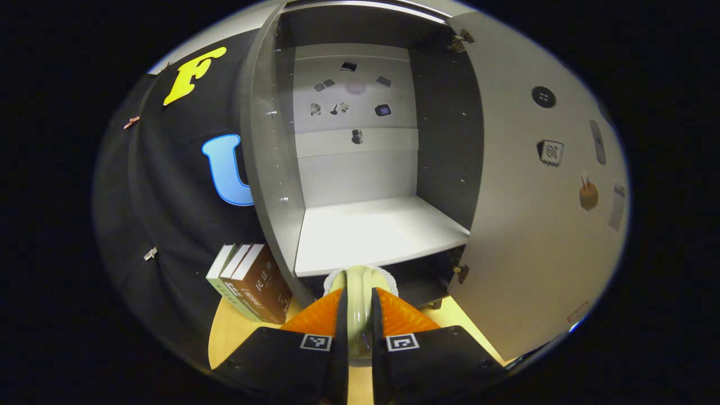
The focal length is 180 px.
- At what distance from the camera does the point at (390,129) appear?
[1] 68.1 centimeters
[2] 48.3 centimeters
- 2
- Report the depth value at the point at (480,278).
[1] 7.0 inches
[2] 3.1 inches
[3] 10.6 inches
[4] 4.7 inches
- 3
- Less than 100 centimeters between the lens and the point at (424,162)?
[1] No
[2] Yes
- 2
